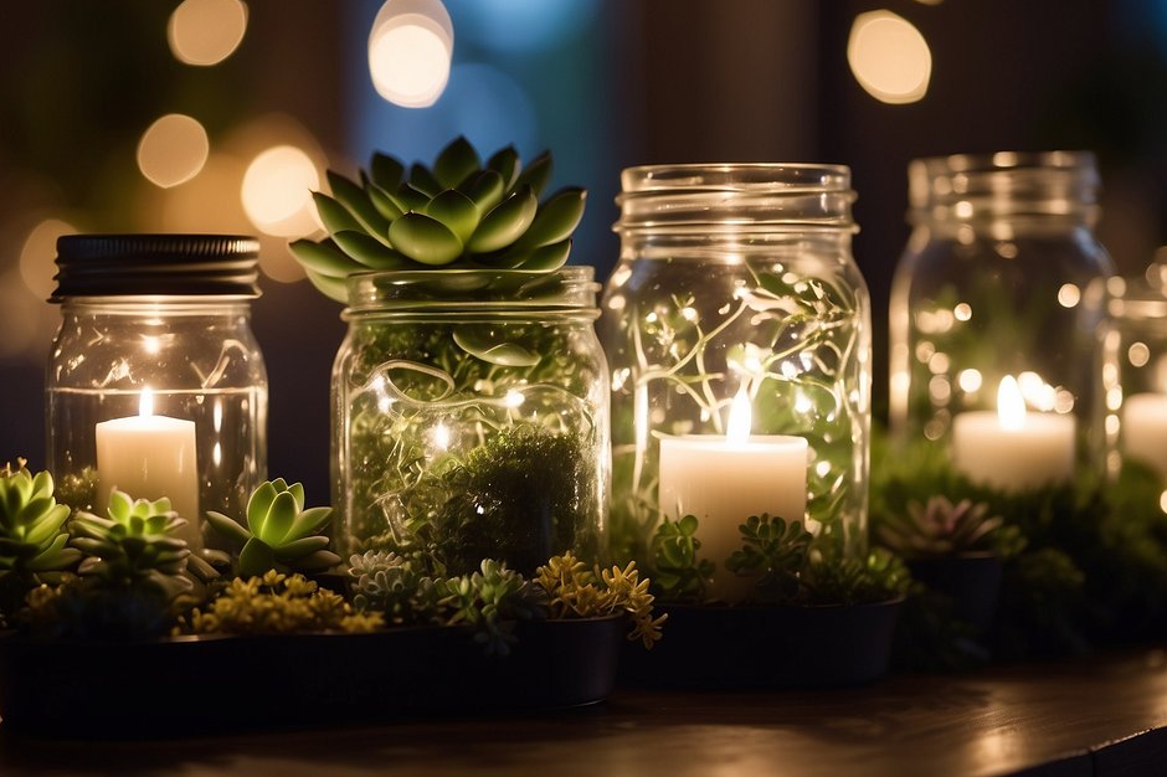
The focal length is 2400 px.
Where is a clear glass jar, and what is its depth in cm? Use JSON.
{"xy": [738, 359], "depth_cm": 89.4}
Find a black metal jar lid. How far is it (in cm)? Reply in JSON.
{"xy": [157, 266], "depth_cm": 84.3}
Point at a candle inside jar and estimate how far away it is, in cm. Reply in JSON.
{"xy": [731, 489], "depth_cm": 85.5}
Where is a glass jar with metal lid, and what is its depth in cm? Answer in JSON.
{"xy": [158, 372], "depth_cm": 86.6}
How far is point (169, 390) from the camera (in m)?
0.87
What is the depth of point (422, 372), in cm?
83.7
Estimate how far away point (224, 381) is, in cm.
87.2
